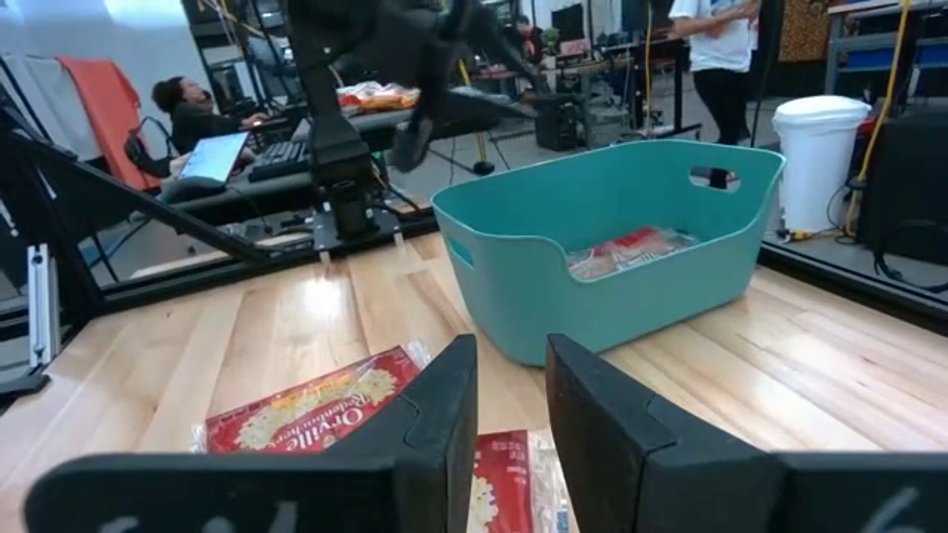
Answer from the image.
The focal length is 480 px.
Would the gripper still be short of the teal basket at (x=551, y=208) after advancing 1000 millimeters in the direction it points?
no
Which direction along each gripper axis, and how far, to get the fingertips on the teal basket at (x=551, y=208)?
Go 7.6 centimeters right, 6.5 centimeters down and 41.3 centimeters forward.
